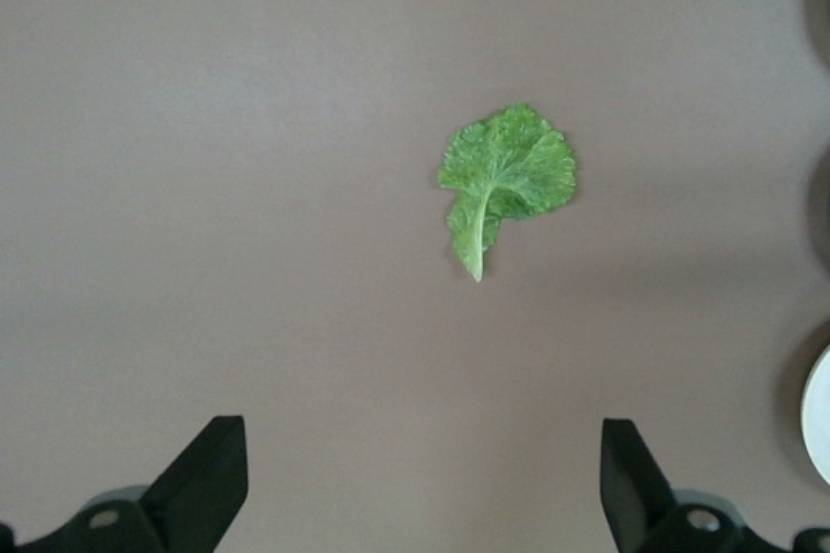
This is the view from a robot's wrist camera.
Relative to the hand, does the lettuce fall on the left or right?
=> Right
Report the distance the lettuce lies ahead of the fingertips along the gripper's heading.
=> ~42.5 centimetres
